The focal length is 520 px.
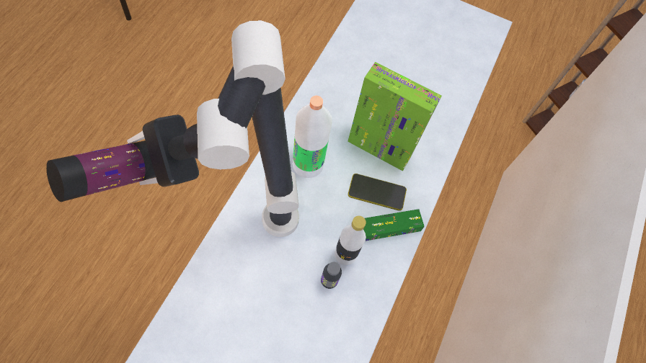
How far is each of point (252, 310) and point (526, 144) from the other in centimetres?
183.6

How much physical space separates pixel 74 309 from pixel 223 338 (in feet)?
3.646

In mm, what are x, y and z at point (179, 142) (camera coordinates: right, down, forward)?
(-232, -64, 839)

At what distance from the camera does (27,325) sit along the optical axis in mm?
2011

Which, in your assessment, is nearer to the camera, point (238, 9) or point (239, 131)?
point (239, 131)

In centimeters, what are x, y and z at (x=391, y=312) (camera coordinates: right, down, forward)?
(28.6, 54.7, 215.8)

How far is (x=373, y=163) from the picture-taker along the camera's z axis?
148.2 cm

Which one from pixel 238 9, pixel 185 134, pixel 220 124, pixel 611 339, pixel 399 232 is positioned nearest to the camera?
pixel 220 124

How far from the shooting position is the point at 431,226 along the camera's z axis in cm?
234.4

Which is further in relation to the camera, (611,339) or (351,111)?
(351,111)

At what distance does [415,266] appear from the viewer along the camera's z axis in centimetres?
225.6

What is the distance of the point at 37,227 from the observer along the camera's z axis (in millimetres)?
2183

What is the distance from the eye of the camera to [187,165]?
0.892 m

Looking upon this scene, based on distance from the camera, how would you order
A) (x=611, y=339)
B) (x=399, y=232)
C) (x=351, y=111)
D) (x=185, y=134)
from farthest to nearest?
(x=351, y=111), (x=399, y=232), (x=611, y=339), (x=185, y=134)

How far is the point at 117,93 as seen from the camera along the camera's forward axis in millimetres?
2501

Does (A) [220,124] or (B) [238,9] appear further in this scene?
(B) [238,9]

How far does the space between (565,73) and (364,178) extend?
1.335 metres

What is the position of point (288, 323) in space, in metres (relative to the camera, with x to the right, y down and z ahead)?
(-0.085, 0.348, 1.267)

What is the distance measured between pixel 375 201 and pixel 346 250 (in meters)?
0.227

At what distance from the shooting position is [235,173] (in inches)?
93.36

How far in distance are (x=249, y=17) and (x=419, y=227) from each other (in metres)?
1.845

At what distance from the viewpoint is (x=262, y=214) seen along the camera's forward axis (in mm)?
1352

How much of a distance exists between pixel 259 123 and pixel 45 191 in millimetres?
1753
